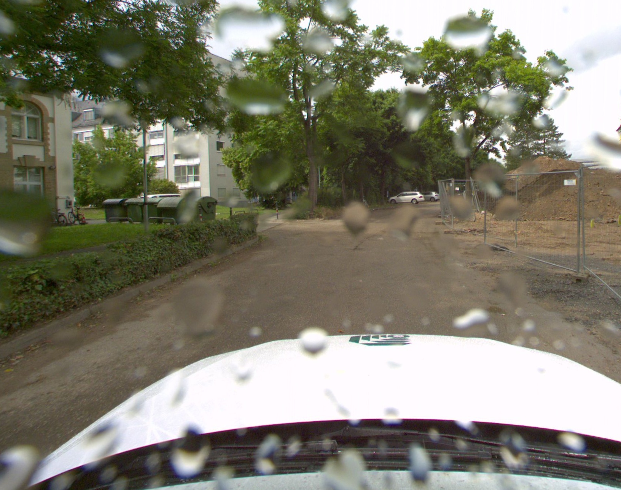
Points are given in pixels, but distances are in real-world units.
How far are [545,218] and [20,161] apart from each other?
26466mm

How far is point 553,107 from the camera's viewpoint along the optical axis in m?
15.1

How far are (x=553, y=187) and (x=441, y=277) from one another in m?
14.7

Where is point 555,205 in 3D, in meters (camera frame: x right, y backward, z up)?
(11.45, -15.47, 1.70)

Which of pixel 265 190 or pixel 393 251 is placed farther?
pixel 265 190

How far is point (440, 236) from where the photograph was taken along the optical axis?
1198 cm

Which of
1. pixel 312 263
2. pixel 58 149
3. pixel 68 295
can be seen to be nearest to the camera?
pixel 68 295

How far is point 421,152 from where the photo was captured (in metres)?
31.6

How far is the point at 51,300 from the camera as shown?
4.87 metres

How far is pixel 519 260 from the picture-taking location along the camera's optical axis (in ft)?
25.4

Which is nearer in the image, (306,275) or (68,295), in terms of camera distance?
(68,295)

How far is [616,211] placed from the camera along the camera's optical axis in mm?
13357

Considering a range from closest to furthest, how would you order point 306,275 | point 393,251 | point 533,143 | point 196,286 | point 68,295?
point 68,295, point 196,286, point 306,275, point 393,251, point 533,143

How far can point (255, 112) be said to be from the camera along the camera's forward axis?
35.0 feet

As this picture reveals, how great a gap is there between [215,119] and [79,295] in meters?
6.23

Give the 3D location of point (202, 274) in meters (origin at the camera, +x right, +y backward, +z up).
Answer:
(-1.97, -7.64, -0.51)

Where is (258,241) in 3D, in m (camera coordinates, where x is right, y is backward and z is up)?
(-1.54, -12.35, 0.16)

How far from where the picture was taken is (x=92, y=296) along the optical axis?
18.1 feet

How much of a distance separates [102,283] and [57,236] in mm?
9898

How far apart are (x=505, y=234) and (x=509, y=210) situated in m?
7.73

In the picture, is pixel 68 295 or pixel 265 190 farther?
pixel 265 190

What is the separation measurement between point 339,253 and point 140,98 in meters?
5.49

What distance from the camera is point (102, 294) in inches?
225
